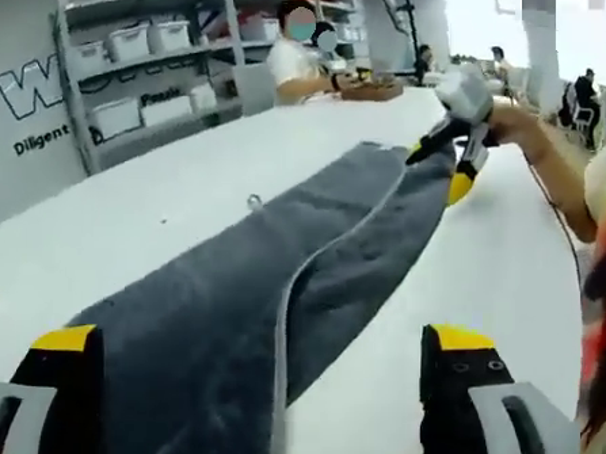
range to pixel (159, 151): 87.6 centimetres
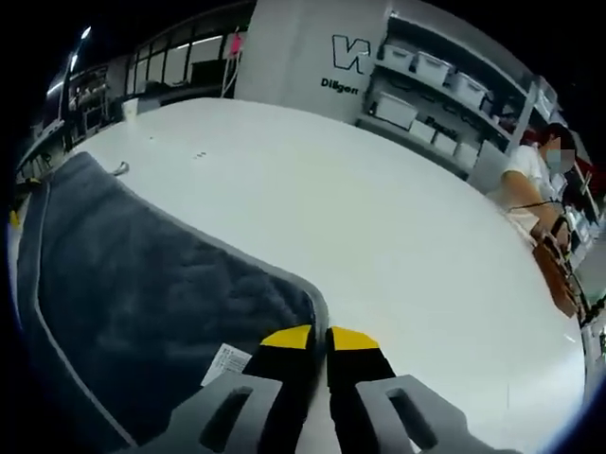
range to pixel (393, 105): 148.5 centimetres
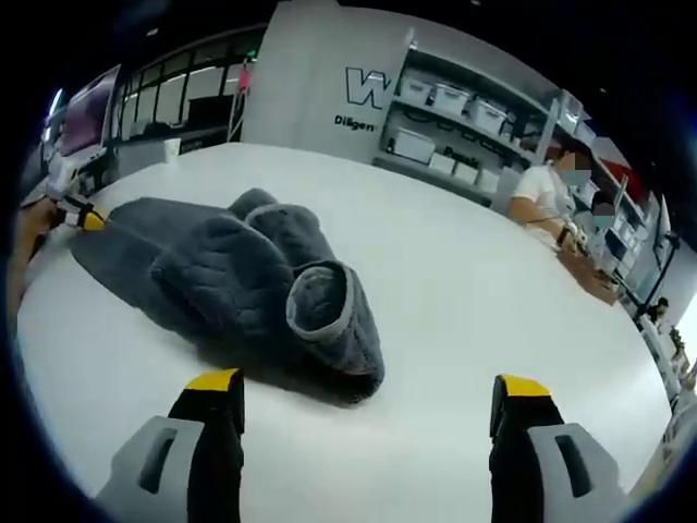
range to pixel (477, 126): 150.7 centimetres
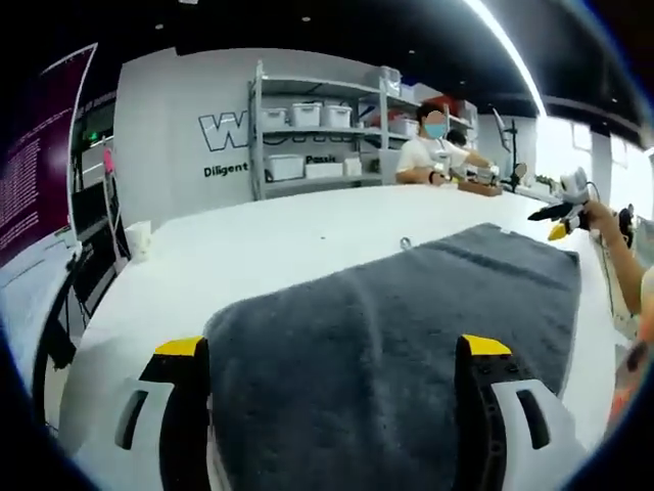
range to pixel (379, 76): 207.6 centimetres
